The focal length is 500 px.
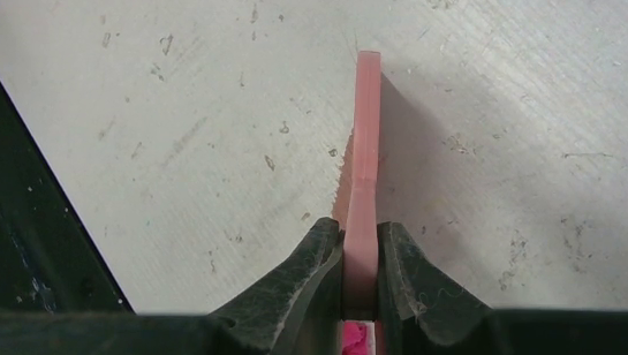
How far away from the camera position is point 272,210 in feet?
1.059

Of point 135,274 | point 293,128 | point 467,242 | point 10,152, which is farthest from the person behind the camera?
point 10,152

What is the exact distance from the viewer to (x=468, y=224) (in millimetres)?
264

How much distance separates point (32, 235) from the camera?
1.406ft

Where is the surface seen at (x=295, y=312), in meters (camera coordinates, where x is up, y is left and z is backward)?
(-0.021, 0.003, -0.079)

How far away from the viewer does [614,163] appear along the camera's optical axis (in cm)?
23.0

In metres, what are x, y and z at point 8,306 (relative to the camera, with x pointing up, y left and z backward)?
(-0.105, 0.248, -0.437)

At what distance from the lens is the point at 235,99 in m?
0.337

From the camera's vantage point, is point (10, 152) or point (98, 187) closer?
point (98, 187)

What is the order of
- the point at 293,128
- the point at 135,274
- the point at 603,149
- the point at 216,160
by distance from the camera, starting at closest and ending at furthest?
the point at 603,149, the point at 293,128, the point at 216,160, the point at 135,274

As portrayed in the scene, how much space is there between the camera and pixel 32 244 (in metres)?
0.428

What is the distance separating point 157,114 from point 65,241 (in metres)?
0.133

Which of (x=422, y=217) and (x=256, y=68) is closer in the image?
(x=422, y=217)

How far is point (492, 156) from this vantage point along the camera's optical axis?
0.258 m

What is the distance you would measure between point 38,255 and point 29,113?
0.116 meters

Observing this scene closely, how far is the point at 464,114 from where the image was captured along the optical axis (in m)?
0.266

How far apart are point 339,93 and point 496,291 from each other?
0.144 metres

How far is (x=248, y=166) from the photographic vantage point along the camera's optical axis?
0.332 m

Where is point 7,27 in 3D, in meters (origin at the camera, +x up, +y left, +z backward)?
(0.128, 0.259, -0.450)

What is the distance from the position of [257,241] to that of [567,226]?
0.186m

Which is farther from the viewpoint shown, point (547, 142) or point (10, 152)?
point (10, 152)

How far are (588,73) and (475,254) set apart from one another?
11.0cm

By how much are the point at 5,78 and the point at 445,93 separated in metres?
0.380
